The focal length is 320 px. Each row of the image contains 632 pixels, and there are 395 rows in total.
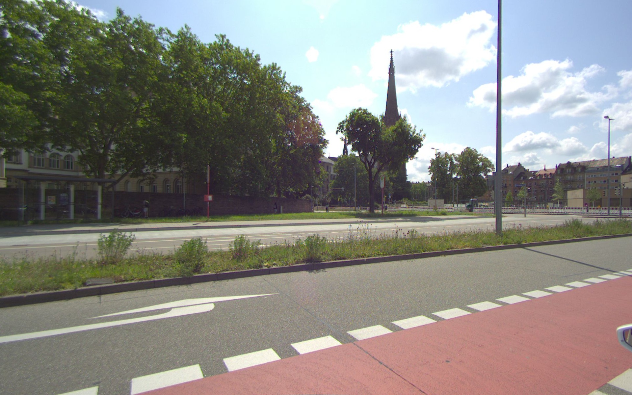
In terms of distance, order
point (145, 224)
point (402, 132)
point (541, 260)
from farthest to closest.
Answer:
point (402, 132) > point (145, 224) > point (541, 260)

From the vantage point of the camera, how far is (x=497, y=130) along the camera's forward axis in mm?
12143

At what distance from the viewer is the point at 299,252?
7.52 m

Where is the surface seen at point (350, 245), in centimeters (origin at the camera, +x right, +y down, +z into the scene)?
(86, 116, 855)

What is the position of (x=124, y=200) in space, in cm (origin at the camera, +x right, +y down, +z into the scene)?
(-1726, 2, 2892)

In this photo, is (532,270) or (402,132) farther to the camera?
(402,132)

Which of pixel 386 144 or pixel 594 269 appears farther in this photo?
pixel 386 144

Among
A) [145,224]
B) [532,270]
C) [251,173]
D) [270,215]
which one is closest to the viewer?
[532,270]

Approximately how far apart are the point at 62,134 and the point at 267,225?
17.0m

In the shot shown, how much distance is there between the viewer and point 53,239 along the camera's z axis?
12992 mm

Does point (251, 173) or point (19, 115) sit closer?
point (19, 115)

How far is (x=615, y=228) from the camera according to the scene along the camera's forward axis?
49.1 ft

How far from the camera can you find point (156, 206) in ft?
103

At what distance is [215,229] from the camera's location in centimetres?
1703

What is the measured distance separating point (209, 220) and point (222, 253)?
1388 cm

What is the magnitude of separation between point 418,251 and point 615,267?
430 centimetres

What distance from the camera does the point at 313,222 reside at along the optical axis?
21728 millimetres

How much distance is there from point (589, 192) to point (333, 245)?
2677 inches

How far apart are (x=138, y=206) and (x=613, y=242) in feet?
107

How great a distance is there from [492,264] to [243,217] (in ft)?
59.0

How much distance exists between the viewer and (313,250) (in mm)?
7159

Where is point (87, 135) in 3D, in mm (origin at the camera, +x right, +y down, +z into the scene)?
(-20205, -5386, 28290)

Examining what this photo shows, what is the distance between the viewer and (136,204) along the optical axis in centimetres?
2965
